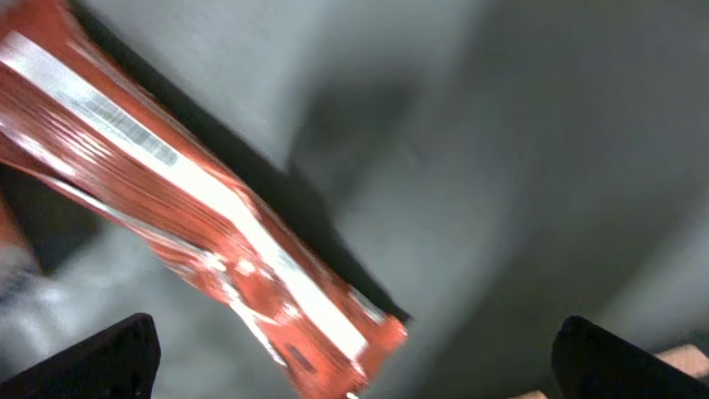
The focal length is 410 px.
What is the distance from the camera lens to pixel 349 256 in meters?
0.16

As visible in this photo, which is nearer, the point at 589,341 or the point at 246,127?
the point at 589,341

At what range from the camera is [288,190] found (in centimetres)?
14.5

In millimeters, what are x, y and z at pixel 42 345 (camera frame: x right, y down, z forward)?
(-124, 58, 163)

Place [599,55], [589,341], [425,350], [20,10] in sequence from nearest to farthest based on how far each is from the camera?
[589,341], [20,10], [599,55], [425,350]

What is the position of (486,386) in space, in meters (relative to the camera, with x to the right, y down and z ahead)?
(0.061, 0.087, 0.191)

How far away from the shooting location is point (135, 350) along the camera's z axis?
9.1 centimetres

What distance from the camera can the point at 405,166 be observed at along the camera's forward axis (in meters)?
0.14

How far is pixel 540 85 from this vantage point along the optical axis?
138 mm

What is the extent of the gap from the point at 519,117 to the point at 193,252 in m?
0.12

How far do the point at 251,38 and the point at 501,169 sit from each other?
0.10 meters

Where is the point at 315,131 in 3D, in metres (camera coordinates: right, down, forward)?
(-0.013, -0.023, 0.137)

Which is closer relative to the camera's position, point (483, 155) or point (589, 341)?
point (589, 341)

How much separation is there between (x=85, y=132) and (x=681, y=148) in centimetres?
20.6

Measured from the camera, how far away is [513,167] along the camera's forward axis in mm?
148

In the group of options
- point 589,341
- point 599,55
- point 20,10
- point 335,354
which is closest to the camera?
point 589,341

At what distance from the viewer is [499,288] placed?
0.555 ft

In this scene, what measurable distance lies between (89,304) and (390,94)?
0.459 ft

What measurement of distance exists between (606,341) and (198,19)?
0.13 m

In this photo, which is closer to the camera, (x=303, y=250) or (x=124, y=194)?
(x=124, y=194)

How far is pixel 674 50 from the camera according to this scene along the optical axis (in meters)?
0.14

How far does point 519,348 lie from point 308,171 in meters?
0.13

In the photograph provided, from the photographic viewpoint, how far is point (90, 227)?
148 millimetres
